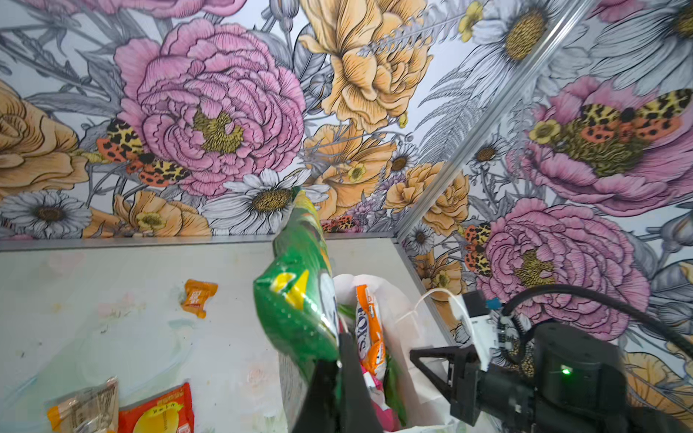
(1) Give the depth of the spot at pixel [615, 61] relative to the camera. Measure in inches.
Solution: 21.6 inches.
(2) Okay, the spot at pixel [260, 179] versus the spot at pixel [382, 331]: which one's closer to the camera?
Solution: The spot at pixel [382, 331].
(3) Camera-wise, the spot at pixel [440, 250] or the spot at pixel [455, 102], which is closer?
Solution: The spot at pixel [455, 102].
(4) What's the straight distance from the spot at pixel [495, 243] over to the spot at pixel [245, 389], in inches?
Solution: 29.2 inches.
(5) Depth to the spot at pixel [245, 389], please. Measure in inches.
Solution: 19.5 inches.
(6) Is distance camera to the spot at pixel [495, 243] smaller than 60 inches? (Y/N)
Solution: Y.
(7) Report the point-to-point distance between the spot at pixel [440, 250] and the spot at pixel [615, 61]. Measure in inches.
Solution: 24.3 inches.
